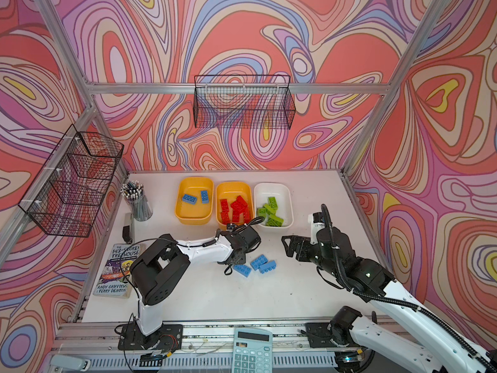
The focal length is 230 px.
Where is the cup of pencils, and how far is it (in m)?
(133, 192), 0.915 m
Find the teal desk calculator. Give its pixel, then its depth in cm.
(252, 347), 70.9 cm
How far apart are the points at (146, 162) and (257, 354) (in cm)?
99.5
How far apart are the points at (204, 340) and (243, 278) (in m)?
0.241
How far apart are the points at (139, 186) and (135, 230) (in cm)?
21.1
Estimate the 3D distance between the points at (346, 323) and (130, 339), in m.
0.651
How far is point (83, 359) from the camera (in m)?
0.673
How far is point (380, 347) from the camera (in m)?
0.565
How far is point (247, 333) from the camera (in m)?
0.722
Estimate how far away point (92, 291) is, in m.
0.841
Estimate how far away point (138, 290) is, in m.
0.525
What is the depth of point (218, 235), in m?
0.627
